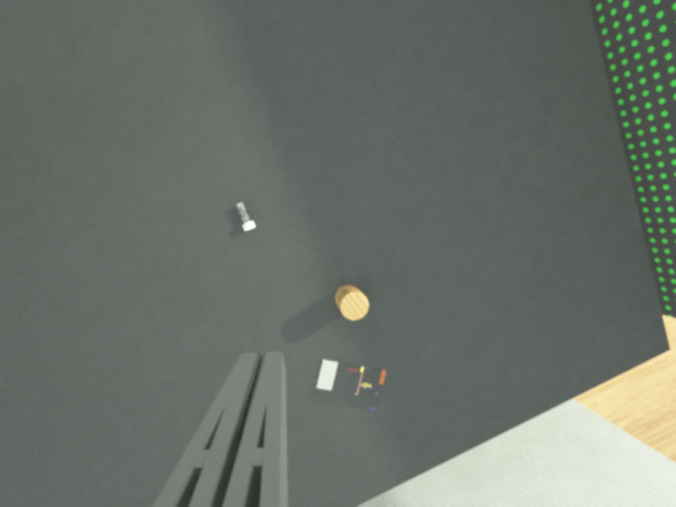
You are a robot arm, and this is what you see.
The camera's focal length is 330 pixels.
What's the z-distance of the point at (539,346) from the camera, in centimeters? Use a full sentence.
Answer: In this image, the depth of the point at (539,346) is roughly 44.6 cm.
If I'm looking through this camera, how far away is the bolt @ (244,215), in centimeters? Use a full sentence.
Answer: From where the picture was taken, the bolt @ (244,215) is about 36.1 cm away.
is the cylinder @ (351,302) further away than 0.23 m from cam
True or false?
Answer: true
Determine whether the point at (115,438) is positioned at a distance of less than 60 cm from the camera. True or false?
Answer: true
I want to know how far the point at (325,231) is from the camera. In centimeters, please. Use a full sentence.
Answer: Seen from the camera, the point at (325,231) lies at a depth of 38.5 cm.
